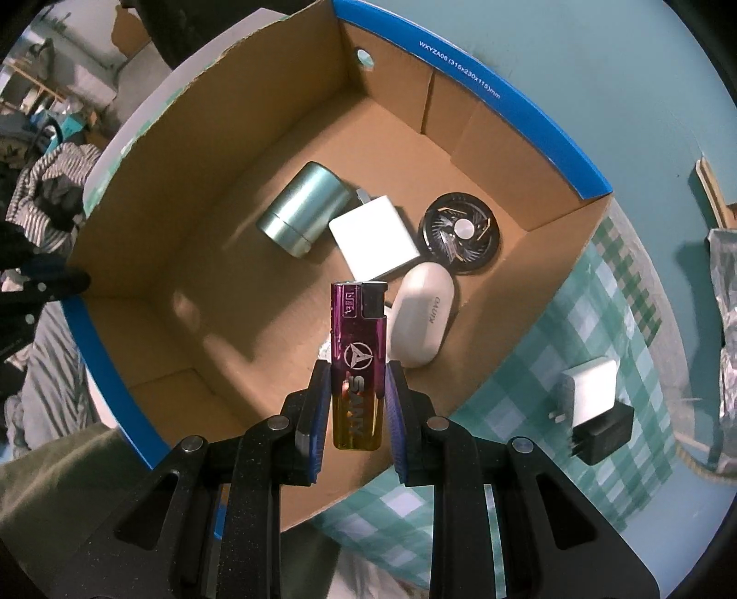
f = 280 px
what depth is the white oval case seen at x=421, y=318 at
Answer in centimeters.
About 17.0 centimeters from the camera.
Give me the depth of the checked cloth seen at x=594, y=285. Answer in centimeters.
19.9 centimeters from the camera.
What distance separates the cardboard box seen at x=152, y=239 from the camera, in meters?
I'd say 0.190 meters.
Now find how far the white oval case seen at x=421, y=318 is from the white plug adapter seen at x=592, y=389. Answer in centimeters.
Looks like 17.6 centimeters.
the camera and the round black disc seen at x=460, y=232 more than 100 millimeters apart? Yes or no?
Yes.
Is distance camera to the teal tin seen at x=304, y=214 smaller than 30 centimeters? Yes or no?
Yes.
